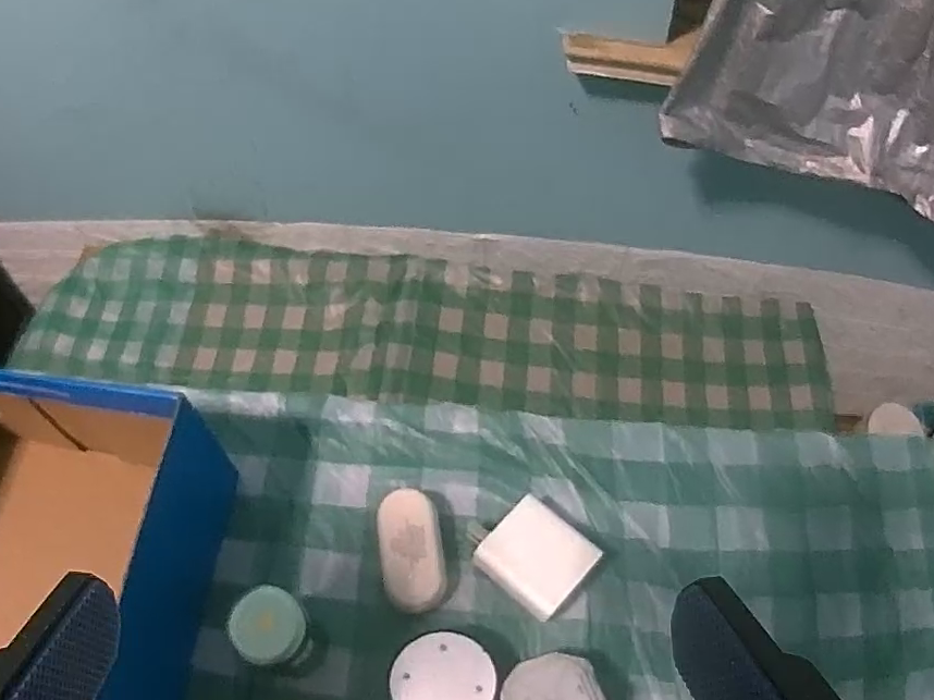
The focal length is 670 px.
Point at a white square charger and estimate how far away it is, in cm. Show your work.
Position in the image: (539, 557)
Opposite edges: (507, 592), (567, 521)
Apparent span = sqrt((567 - 507)^2 + (592 - 521)^2) = 93 px
Real span ≈ 5.4 cm
Distance from the camera = focal length * real span / apparent span = 670 * 5.4 / 93 = 38.9 cm
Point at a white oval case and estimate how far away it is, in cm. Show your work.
Position in the image: (415, 549)
Opposite edges: (400, 487), (421, 613)
Apparent span = sqrt((421 - 400)^2 + (613 - 487)^2) = 128 px
Real span ≈ 7.7 cm
Distance from the camera = focal length * real span / apparent span = 670 * 7.7 / 128 = 40.3 cm
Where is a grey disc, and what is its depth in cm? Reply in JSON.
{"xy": [441, 682], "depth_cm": 34.2}
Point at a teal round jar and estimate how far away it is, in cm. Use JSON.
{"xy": [265, 625], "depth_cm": 33.2}
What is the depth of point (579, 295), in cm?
89.4
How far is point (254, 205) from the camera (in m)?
0.94
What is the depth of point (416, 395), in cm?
83.8
